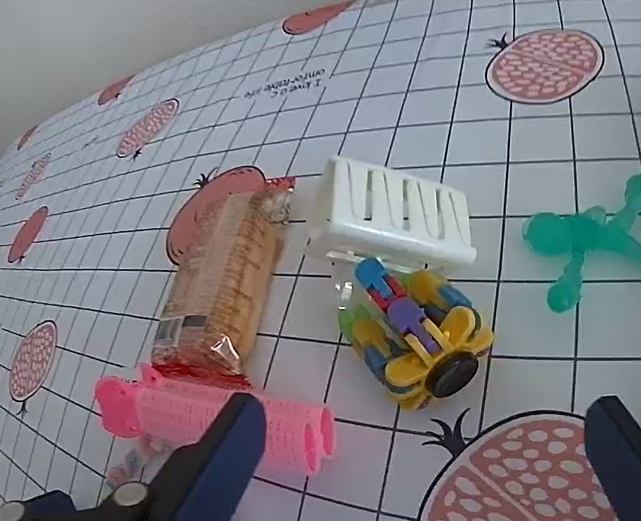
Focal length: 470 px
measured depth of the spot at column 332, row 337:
181 millimeters
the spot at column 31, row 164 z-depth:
546 millimeters
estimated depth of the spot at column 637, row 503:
64 millimeters
